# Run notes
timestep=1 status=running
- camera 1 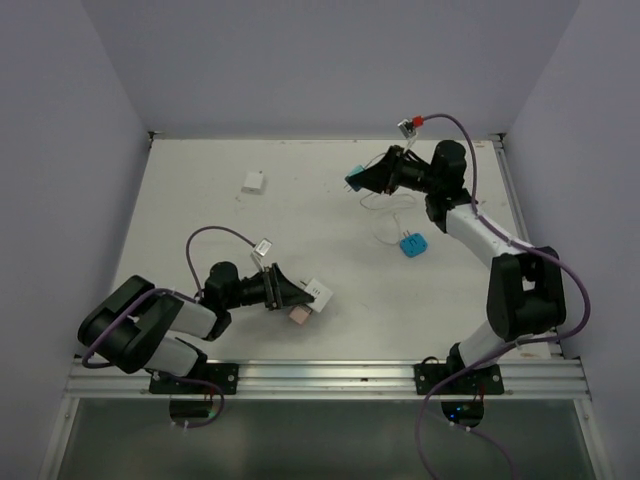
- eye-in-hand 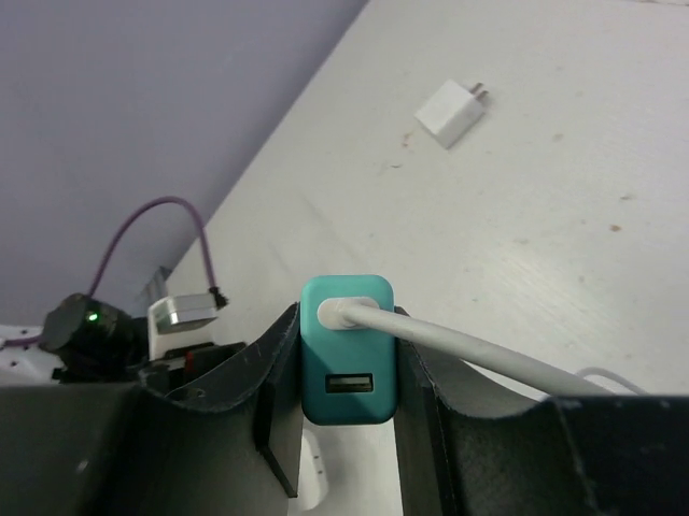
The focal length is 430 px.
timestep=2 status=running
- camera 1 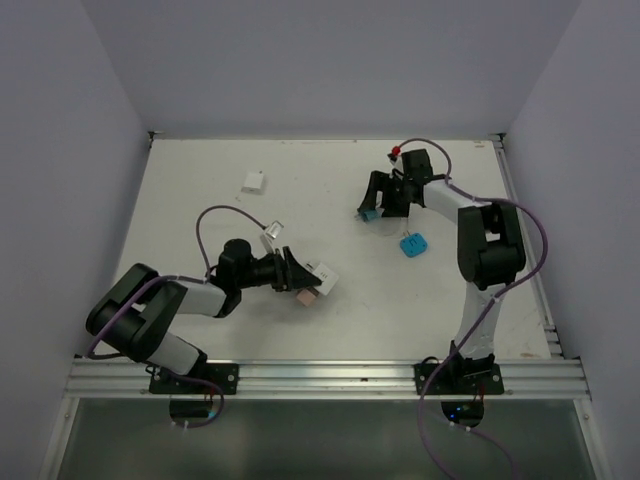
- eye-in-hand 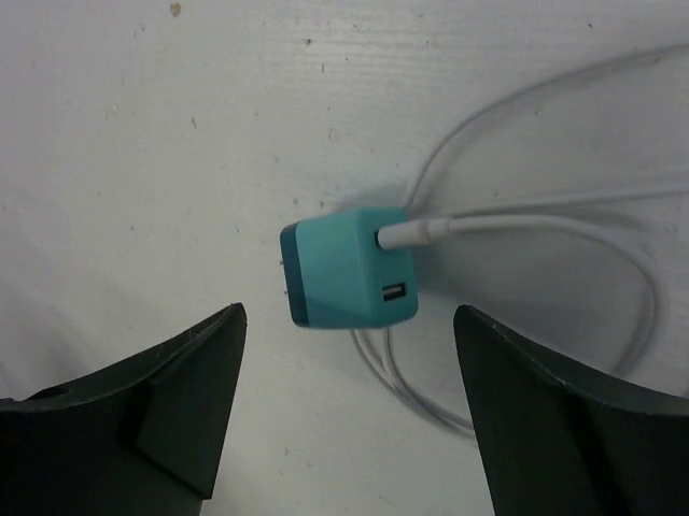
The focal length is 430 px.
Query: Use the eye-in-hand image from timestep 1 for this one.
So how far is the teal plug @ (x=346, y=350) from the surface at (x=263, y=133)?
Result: 733 millimetres
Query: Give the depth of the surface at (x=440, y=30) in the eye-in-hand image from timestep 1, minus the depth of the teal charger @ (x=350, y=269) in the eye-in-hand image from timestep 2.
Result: 413 millimetres
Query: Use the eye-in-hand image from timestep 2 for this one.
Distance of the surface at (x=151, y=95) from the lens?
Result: 203 millimetres
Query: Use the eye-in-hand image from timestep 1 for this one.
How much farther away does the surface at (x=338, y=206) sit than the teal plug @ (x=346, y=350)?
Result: 445 millimetres
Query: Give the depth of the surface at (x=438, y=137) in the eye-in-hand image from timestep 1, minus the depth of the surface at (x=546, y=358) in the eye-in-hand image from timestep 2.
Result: 361 millimetres
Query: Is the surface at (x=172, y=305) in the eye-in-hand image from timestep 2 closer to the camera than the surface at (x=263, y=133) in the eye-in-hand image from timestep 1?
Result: Yes
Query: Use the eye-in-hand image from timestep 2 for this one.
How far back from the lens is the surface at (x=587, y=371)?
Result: 87 millimetres
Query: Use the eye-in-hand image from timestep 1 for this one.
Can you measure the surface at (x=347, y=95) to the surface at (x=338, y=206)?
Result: 194 millimetres
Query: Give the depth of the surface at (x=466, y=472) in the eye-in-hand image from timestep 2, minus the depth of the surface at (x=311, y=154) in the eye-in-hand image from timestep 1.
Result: -458 millimetres
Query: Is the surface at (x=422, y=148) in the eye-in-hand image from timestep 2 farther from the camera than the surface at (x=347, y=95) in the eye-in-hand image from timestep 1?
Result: No
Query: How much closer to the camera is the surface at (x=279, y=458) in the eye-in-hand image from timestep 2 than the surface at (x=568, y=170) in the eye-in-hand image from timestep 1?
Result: 120 millimetres
